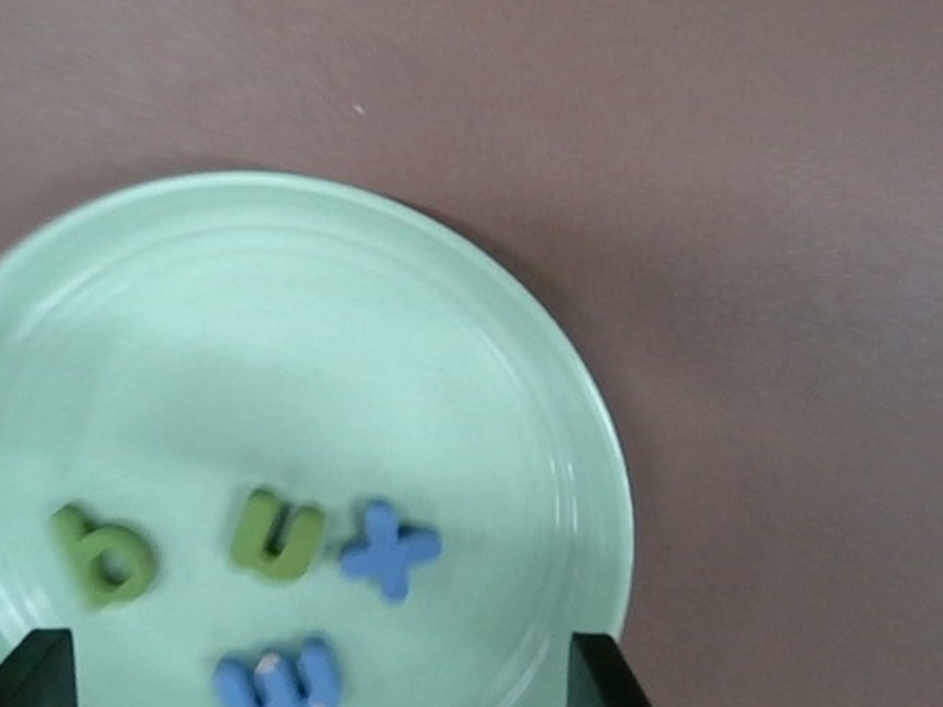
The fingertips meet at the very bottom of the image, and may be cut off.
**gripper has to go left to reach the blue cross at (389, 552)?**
no

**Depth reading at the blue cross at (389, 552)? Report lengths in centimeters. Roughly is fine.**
24

